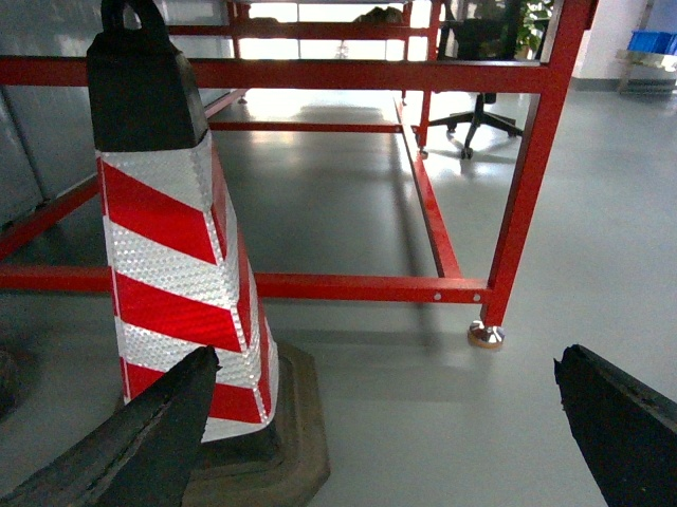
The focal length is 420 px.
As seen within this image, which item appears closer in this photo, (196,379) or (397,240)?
(196,379)

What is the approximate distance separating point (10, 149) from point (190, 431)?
4.872 feet

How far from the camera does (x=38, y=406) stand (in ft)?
2.530

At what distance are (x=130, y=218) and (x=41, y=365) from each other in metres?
0.607

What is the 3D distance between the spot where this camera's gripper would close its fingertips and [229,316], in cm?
46.2

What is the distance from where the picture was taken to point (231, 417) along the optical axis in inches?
23.55

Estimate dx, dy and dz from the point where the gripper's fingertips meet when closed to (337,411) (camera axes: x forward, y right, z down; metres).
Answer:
(0.675, -0.024, 0.253)

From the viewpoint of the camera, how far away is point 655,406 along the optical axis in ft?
0.262

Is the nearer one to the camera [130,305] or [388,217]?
[130,305]

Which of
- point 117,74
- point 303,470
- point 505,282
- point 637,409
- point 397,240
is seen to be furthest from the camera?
point 397,240

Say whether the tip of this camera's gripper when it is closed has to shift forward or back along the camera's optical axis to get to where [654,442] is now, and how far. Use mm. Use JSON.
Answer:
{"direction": "back", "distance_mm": 27}

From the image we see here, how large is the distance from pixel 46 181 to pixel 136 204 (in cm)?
114.3

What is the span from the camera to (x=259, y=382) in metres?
0.596

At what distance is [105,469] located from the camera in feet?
0.198

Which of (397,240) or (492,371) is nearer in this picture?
(492,371)

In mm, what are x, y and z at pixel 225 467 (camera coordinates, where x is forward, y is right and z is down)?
(629, -180, 308)

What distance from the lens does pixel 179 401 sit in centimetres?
7.7

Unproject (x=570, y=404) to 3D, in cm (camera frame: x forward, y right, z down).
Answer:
(9.6, 5.1, 3.2)

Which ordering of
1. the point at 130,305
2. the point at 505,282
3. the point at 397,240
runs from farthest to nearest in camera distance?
1. the point at 397,240
2. the point at 505,282
3. the point at 130,305

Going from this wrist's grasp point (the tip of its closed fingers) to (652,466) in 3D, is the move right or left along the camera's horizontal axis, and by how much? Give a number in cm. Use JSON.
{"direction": "right", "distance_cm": 4.5}

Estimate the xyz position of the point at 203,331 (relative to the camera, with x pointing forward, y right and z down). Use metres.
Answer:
(0.535, -0.181, 0.088)

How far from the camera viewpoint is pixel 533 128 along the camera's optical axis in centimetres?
68.2

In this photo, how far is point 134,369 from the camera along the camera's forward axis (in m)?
0.543

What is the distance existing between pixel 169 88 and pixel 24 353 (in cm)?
77.3

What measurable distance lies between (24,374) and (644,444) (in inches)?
41.24

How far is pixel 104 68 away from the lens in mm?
410

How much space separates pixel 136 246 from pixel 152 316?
0.303 ft
